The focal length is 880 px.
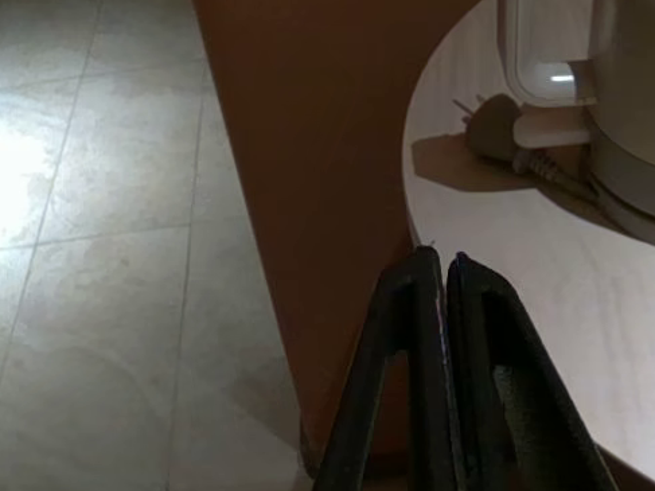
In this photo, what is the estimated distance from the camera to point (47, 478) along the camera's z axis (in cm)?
132.4

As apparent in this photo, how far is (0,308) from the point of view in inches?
62.90

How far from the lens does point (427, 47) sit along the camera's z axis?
794 millimetres

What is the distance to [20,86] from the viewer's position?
6.962ft

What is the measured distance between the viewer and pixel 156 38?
2192mm

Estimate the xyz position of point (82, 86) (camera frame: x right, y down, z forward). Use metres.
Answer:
(-0.568, -0.371, 2.089)

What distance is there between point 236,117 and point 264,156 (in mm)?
53

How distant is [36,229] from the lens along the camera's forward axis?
1.740 metres

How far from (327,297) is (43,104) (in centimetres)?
127.4

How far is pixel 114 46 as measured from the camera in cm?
219.6

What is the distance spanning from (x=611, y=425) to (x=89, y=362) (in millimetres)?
1239

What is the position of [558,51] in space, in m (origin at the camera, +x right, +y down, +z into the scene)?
(0.147, -0.122, 0.551)

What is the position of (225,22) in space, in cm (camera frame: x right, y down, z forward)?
(-8.7, -19.4, 77.5)

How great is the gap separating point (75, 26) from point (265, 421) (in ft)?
4.496

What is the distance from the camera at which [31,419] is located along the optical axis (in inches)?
55.45

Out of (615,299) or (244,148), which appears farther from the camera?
(244,148)

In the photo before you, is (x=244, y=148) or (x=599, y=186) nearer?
(x=599, y=186)

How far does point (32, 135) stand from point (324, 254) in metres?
1.212

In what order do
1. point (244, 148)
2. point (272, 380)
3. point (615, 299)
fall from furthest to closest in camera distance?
point (272, 380), point (244, 148), point (615, 299)

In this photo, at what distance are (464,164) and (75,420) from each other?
1067 mm

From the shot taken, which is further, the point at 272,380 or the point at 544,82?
the point at 272,380

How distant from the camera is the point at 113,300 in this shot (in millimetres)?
1573

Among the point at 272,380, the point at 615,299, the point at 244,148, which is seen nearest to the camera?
the point at 615,299
